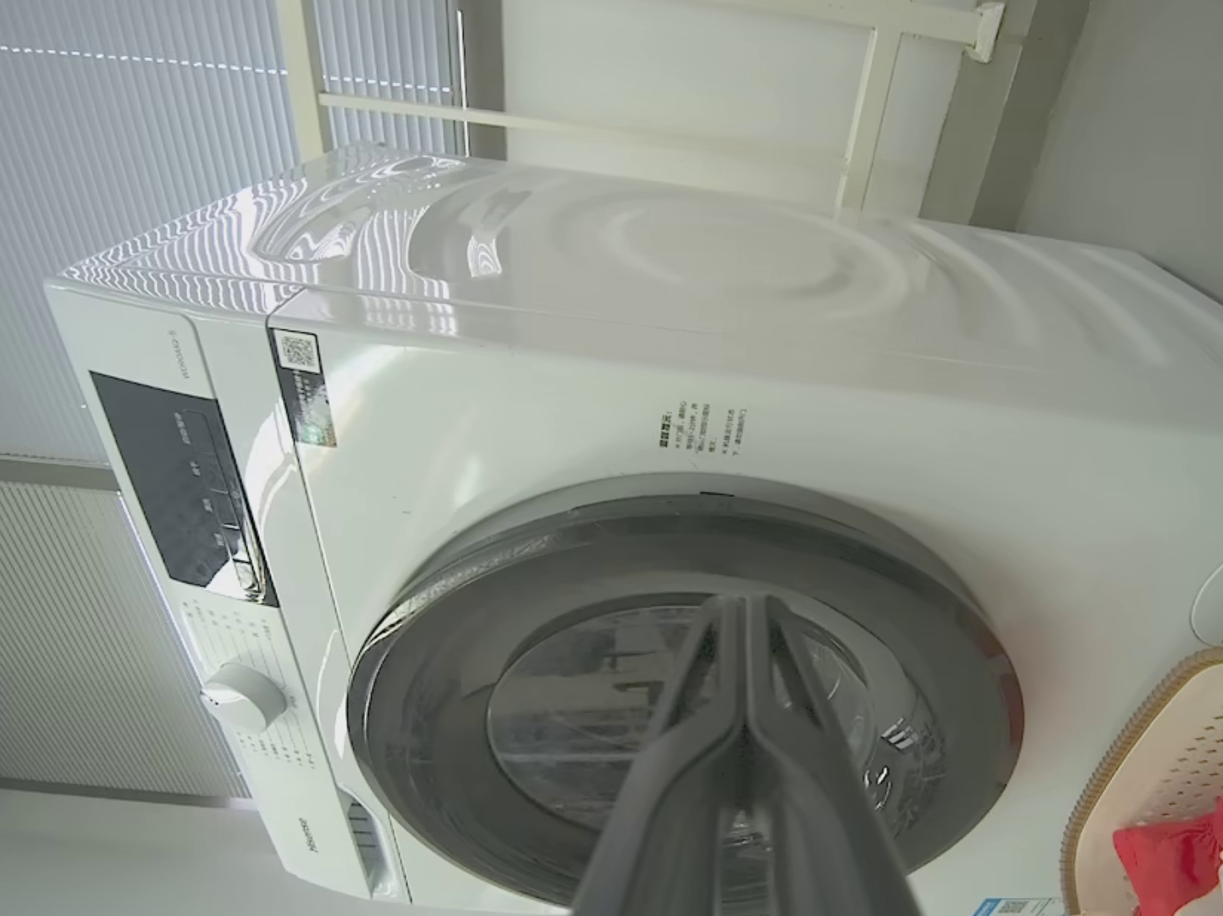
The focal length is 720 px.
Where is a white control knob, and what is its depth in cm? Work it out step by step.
Location: (243, 697)
Edges: (217, 673), (268, 724)
Span in the image = sqrt((268 - 217)**2 + (724 - 673)**2) = 72 px
Actual span ~ 5.2 cm
Depth = focal length * actual span / span in the image = 720 * 5.2 / 72 = 52.0 cm
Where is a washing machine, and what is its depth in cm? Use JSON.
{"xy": [515, 405], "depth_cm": 38.1}
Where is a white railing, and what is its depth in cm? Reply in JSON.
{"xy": [882, 12], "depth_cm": 93.8}
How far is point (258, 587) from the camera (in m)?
0.467
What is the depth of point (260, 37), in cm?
106.1
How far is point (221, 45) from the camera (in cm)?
106.0
